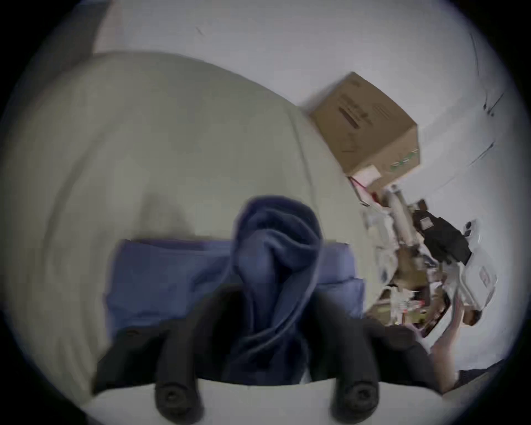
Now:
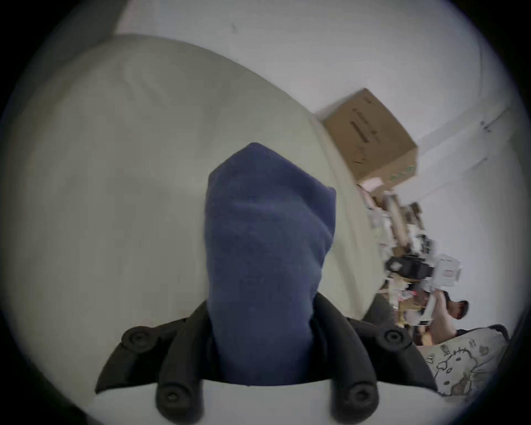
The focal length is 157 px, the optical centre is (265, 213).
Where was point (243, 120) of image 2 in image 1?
[157, 96]
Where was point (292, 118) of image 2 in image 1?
[251, 98]
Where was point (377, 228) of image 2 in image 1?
[373, 226]
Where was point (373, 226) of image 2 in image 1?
[368, 225]
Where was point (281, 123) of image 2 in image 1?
[224, 98]
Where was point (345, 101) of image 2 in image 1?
[331, 87]
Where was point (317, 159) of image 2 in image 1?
[272, 135]
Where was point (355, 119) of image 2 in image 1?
[343, 104]
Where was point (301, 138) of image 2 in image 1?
[252, 114]
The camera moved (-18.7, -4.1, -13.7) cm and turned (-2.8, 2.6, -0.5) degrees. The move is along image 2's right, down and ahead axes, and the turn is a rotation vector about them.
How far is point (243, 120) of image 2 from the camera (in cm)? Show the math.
In image 1: (157, 96)
Lens distortion: too large to triangulate
Estimated depth ≈ 33.7 cm
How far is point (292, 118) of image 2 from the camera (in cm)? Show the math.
In image 1: (251, 98)
Lens distortion: too large to triangulate
Estimated depth ≈ 59.6 cm
